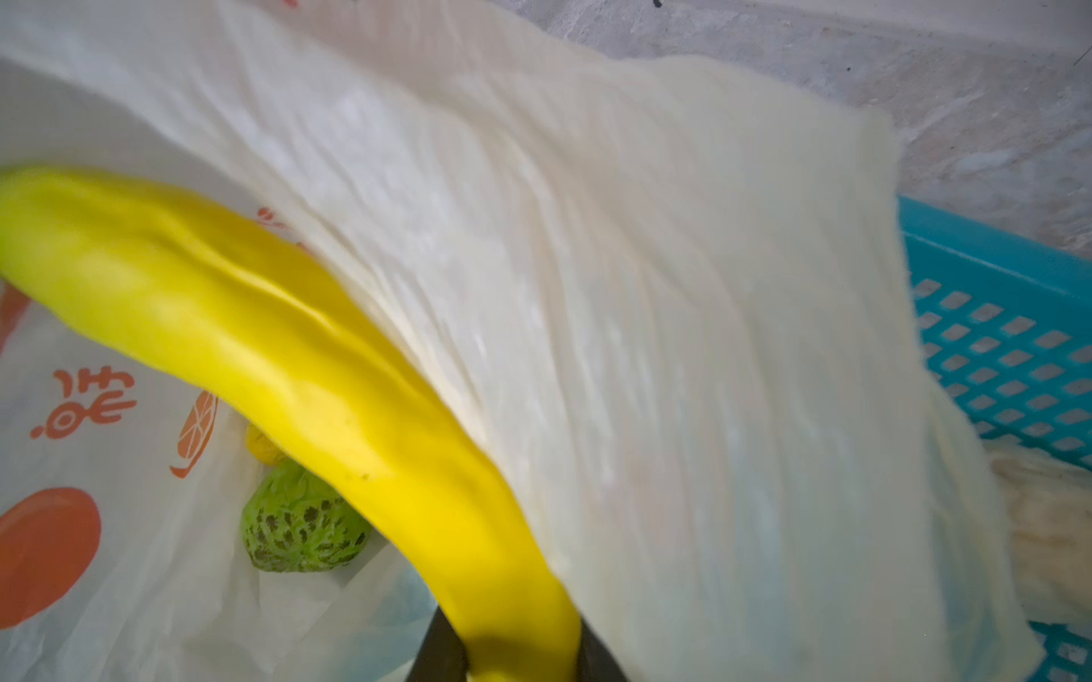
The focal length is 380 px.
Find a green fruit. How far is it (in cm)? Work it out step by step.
Position in the image: (305, 533)
Endpoints: (255, 492), (338, 566)
Span in the image = √((338 - 255)² + (566 - 492)²) = 111 px
Physical span ≈ 6.4 cm
Distance from the camera = focal length × physical span / span in the image = 380 × 6.4 / 111 = 21.9 cm
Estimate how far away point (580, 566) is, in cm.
8.1
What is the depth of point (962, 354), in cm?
16.8
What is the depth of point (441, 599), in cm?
7.6
